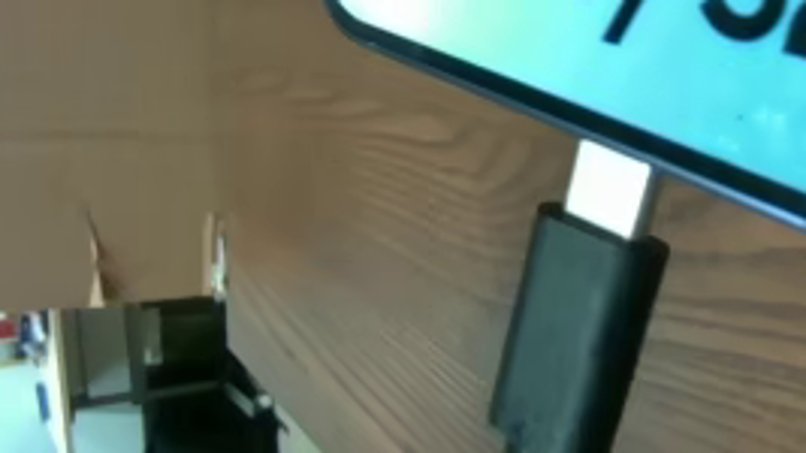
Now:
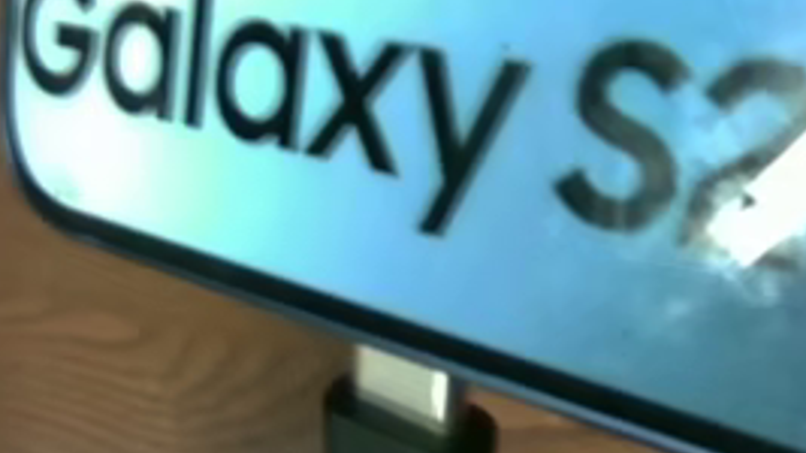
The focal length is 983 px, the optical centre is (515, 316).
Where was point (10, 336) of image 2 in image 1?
[349, 133]
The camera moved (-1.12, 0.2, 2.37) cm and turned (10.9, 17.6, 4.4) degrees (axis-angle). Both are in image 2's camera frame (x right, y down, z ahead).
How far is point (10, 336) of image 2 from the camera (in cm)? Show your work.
In image 1: (349, 133)
Lens distortion: small
Corrected for the turn = (349, 133) rotated by (-10.9, -17.6, -4.4) degrees = (8, 341)
Disparity in y = 341 - 336 = 5 px, too small to triangulate
Depth ~ 52.4 cm
